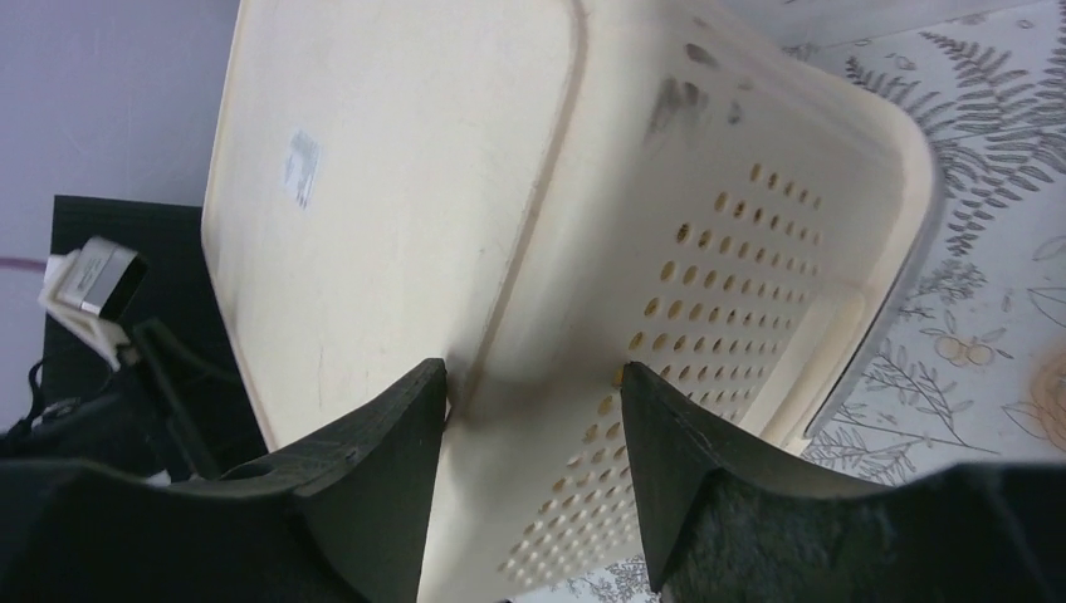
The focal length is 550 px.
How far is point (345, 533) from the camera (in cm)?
7.0
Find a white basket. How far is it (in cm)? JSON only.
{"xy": [542, 191], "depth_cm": 12.4}
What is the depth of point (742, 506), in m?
0.063
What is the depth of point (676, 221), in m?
0.139
